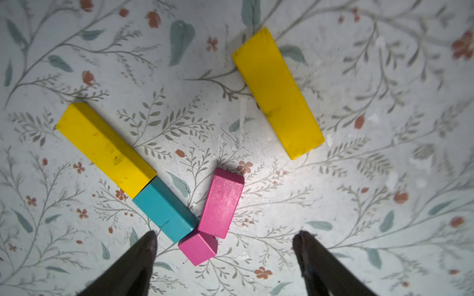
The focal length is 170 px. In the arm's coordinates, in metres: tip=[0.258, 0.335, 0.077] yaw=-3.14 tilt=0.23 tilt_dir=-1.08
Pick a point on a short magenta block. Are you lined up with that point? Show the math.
Short magenta block: pixel (226, 189)
Spot straight below the gripper: (238, 190)
Gap right in the picture ≈ -0.010 m
Gap up in the picture ≈ 0.000 m
Picture right, in the arm's axes = (cos(yaw), sin(yaw)) = (cos(-3.14), sin(-3.14)) = (-1.000, -0.002)
Picture up, in the arm's axes = (-sin(yaw), cos(yaw)) = (0.002, -1.000)
Move = gap right · picture right + gap up · picture up = -0.010 · (-1.000, -0.002) + 0.000 · (0.002, -1.000) = (0.010, 0.000) m
Target = tip + move = (0.258, 0.335) + (0.010, 0.000) = (0.268, 0.335) m
Distance to move = √(0.010² + 0.000²) = 0.010 m
Lined up (within 0.02 m)? 0.010 < 0.02, so yes
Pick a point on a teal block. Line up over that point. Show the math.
Teal block: pixel (157, 200)
Spot straight below the gripper: (238, 190)
Gap right in the picture ≈ -0.076 m
Gap up in the picture ≈ -0.015 m
Picture right, in the arm's axes = (cos(yaw), sin(yaw)) = (cos(-3.14), sin(-3.14)) = (-1.000, -0.002)
Picture up, in the arm's axes = (-sin(yaw), cos(yaw)) = (0.002, -1.000)
Move = gap right · picture right + gap up · picture up = -0.076 · (-1.000, -0.002) + (-0.015) · (0.002, -1.000) = (0.076, 0.015) m
Target = tip + move = (0.258, 0.335) + (0.076, 0.015) = (0.334, 0.350) m
Distance to move = √(0.076² + 0.015²) = 0.077 m
Already lined up (within 0.02 m)? 0.077 ≥ 0.02, so no
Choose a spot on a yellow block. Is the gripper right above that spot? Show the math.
Yellow block: pixel (259, 60)
Spot straight below the gripper: (238, 190)
Gap right in the picture ≈ 0.013 m
Gap up in the picture ≈ 0.098 m
Picture right, in the arm's axes = (cos(yaw), sin(yaw)) = (cos(-3.14), sin(-3.14)) = (-1.000, -0.002)
Picture up, in the arm's axes = (-sin(yaw), cos(yaw)) = (0.002, -1.000)
Move = gap right · picture right + gap up · picture up = 0.013 · (-1.000, -0.002) + 0.098 · (0.002, -1.000) = (-0.013, -0.098) m
Target = tip + move = (0.258, 0.335) + (-0.013, -0.098) = (0.245, 0.237) m
Distance to move = √((-0.013)² + (-0.098)²) = 0.099 m
Lined up (within 0.02 m)? 0.099 ≥ 0.02, so no
